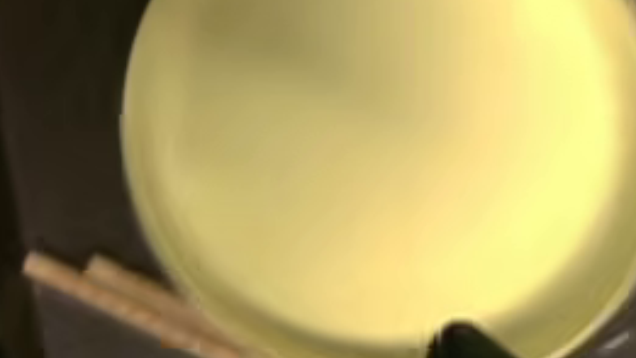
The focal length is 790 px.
Q: What's the z-distance of the point at (361,110) from the camera?
A: 29.1 centimetres.
Q: Could you estimate how far the point at (383,237) is from the camera?
A: 28.6 centimetres.
Q: Say the depth of the point at (498,154).
A: 29.3 centimetres.
Q: If you measured straight from the point at (478,105) to the point at (456,101) with a ruler, what would you get?
A: 0.8 centimetres.
Q: Using depth, how far is the point at (318,93) from the point at (498,154)?
A: 6.7 centimetres.
